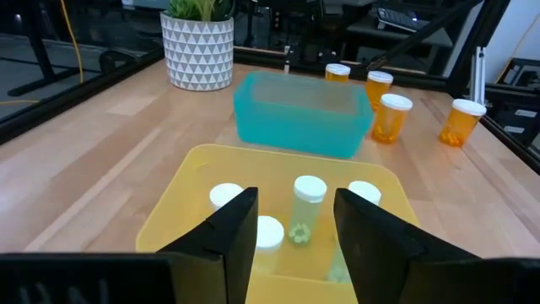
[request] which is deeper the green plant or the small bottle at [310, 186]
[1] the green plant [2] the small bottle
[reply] 1
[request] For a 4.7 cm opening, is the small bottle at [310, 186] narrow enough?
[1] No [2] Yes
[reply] 2
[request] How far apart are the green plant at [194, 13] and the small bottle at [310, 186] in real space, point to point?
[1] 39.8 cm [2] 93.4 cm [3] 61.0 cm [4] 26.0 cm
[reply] 1
